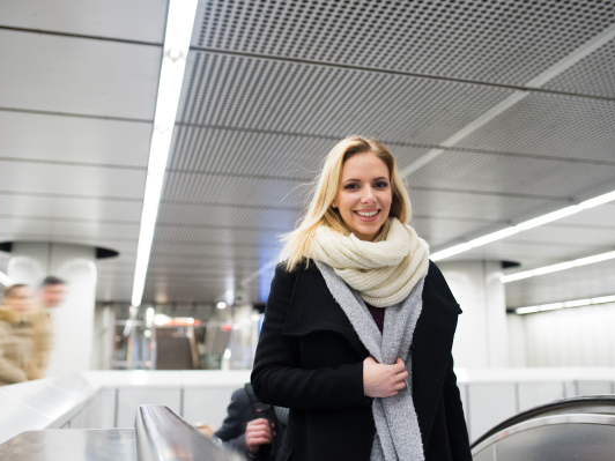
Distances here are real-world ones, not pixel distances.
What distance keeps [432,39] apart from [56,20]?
8.06ft

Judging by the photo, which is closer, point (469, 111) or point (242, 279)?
point (469, 111)

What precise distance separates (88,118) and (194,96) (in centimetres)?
114

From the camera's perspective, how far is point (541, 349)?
94.6 feet

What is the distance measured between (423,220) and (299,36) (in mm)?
5914

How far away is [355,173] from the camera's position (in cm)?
200

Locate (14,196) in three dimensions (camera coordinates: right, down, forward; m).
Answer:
(-3.77, -0.43, 8.30)

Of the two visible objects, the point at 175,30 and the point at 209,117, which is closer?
the point at 175,30

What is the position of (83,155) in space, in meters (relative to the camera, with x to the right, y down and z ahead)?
(-2.34, -0.78, 6.72)

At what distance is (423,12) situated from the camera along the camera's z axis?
396cm

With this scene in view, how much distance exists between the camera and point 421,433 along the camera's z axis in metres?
1.81

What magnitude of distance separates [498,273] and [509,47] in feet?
32.7

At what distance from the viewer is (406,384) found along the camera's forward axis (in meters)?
1.78

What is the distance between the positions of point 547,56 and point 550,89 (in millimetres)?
622

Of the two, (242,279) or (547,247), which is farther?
(242,279)

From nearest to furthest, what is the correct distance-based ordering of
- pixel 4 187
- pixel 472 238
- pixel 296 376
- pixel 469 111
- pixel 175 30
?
1. pixel 296 376
2. pixel 175 30
3. pixel 469 111
4. pixel 4 187
5. pixel 472 238

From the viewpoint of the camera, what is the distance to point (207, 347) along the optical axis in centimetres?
2918

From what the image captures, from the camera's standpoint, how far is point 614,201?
8.43 m

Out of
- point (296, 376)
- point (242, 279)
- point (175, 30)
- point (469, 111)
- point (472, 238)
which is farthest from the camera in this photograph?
point (242, 279)

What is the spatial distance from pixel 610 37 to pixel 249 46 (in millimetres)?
2427

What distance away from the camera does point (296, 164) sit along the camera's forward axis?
696 centimetres

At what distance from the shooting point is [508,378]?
29.9 ft

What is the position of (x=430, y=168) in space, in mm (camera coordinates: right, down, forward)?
(1367, -693, 7074)
